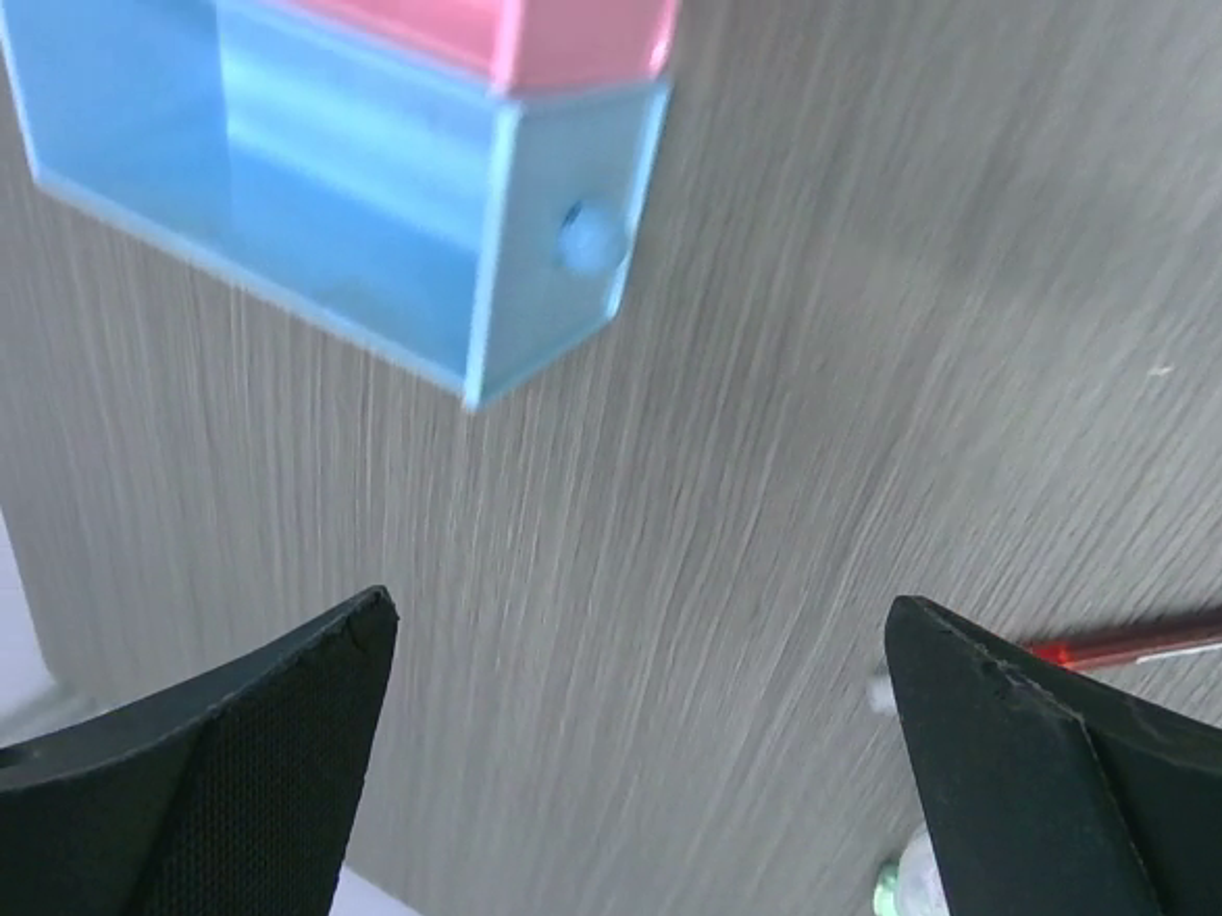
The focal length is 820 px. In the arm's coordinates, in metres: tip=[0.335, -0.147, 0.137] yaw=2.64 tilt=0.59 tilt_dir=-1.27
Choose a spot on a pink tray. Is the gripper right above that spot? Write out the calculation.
Pink tray: at (525, 42)
Spot straight below the gripper: (830, 396)
Error right in the image ≈ -0.051 m
Error up in the image ≈ 0.093 m
Image right, in the arm's axes = (cos(yaw), sin(yaw)) = (cos(2.64), sin(2.64)) = (-0.877, 0.481)
Image up, in the arm's axes = (-sin(yaw), cos(yaw)) = (-0.481, -0.877)
Move = error right · image right + error up · image up = -0.051 · (-0.877, 0.481) + 0.093 · (-0.481, -0.877) = (0.000, -0.106) m
Goal = tip + move = (0.335, -0.147) + (0.000, -0.106) = (0.335, -0.253) m
Length of the move = √(0.000² + (-0.106)²) = 0.106 m
Lined up (within 0.02 m)? 0.106 ≥ 0.02, so no
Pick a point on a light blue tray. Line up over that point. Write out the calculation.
Light blue tray: at (446, 223)
Spot straight below the gripper: (830, 396)
Error right in the image ≈ -0.132 m
Error up in the image ≈ 0.043 m
Image right, in the arm's axes = (cos(yaw), sin(yaw)) = (cos(2.64), sin(2.64)) = (-0.877, 0.481)
Image up, in the arm's axes = (-sin(yaw), cos(yaw)) = (-0.481, -0.877)
Move = error right · image right + error up · image up = -0.132 · (-0.877, 0.481) + 0.043 · (-0.481, -0.877) = (0.095, -0.101) m
Goal = tip + move = (0.335, -0.147) + (0.095, -0.101) = (0.430, -0.248) m
Length of the move = √(0.095² + (-0.101)²) = 0.139 m
Lined up to begin with (within 0.02 m)? 0.139 ≥ 0.02, so no
